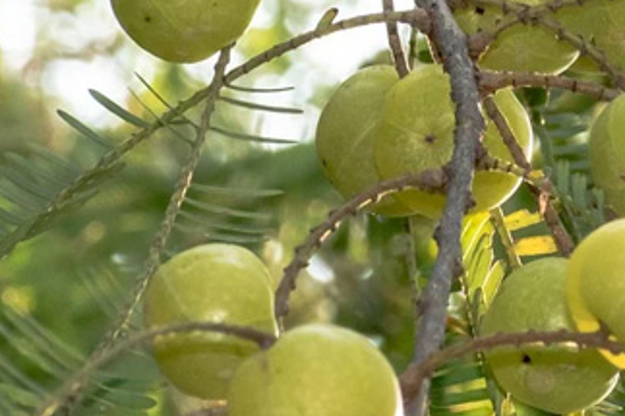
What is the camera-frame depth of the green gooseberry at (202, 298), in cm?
99.5
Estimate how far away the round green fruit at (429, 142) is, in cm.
102.6
